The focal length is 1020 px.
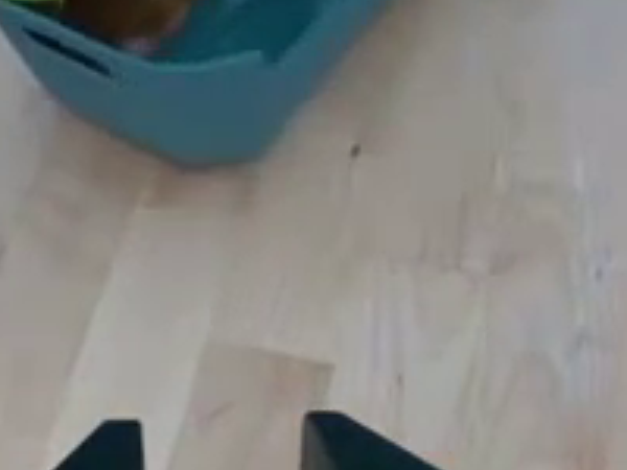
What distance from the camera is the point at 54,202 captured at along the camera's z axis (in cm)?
41.7

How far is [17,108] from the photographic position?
0.445 meters

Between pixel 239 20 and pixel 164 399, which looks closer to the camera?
pixel 164 399

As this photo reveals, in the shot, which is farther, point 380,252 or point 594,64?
point 594,64

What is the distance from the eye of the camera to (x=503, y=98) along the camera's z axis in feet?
1.419

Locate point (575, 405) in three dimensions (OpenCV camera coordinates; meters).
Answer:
(0.086, 0.058, 0.364)

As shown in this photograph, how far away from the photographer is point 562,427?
0.360 metres

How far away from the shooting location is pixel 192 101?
1.247 feet

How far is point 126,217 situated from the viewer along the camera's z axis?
412mm

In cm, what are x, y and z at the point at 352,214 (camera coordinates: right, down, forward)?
(1.3, -0.8, 40.7)

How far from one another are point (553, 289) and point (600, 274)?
1.8 centimetres

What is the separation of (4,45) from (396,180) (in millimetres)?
195

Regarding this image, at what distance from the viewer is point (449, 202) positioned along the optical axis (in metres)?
0.408

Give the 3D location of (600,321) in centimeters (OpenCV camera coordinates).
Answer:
(9.8, 3.1, 37.9)

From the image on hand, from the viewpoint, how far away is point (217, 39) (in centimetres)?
45.6

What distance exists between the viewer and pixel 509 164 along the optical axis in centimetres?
41.6

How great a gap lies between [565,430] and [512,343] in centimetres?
3.5

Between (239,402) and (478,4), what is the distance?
0.206 metres

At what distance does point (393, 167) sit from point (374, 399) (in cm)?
9.9

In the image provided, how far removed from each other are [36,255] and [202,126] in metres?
0.086
